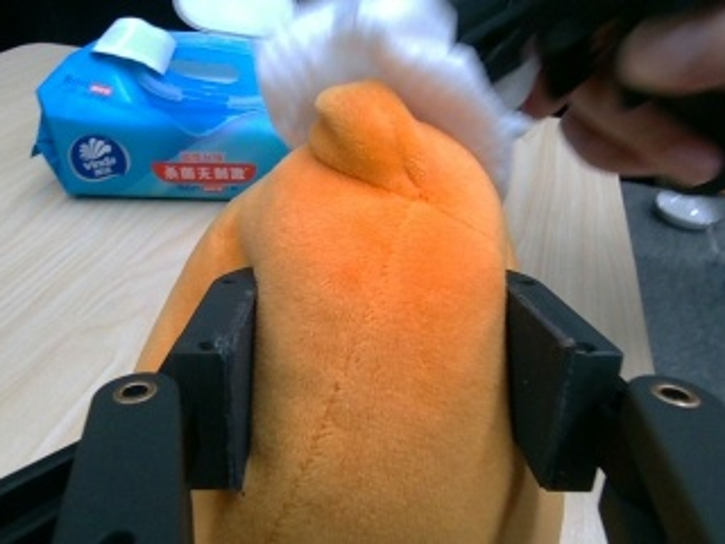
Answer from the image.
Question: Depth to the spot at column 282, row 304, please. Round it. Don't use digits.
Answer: eight centimetres

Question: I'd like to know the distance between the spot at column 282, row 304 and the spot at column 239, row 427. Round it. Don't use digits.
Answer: two centimetres

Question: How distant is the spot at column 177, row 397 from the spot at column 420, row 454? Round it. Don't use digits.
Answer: four centimetres

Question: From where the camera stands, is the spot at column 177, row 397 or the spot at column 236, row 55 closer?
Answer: the spot at column 177, row 397

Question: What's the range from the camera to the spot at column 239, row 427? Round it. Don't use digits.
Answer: seven centimetres

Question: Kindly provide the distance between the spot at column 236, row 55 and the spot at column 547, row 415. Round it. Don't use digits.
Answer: thirty-one centimetres

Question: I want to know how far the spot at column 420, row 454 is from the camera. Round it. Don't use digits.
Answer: eight centimetres

